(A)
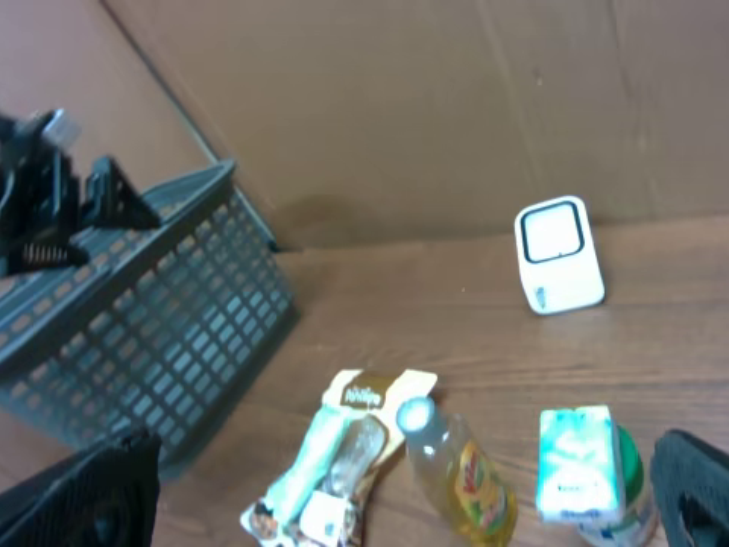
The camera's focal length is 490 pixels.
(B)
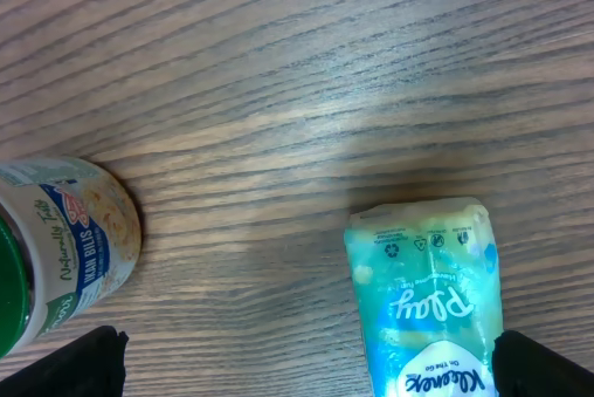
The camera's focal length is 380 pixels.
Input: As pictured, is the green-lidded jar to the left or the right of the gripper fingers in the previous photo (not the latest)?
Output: right
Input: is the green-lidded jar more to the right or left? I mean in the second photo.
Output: left
